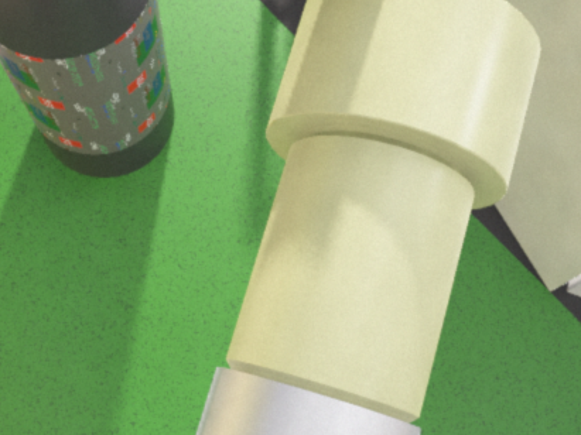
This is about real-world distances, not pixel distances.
how far is it pixel <537, 177> to pixel <431, 287>
Answer: roughly 24.8 centimeters
What depth would a depth sensor at the camera report for pixel <431, 287>?
Answer: roughly 23.4 centimeters
How far apart, point to point, are pixel <177, 202> and pixel <277, 432>?
Answer: roughly 31.2 centimeters
How far does pixel <533, 175> sit from pixel <57, 356>?
Answer: roughly 29.5 centimeters
